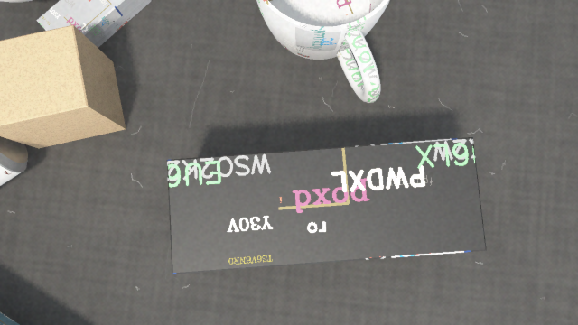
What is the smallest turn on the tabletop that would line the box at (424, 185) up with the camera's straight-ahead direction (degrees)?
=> 86
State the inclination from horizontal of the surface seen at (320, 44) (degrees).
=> 86
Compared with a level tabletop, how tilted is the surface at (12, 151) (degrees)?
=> 90
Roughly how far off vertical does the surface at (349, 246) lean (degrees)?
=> 90
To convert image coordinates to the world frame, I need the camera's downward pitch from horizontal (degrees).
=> 83
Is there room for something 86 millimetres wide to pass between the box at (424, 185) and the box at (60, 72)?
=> No.
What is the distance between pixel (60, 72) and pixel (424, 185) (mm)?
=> 214
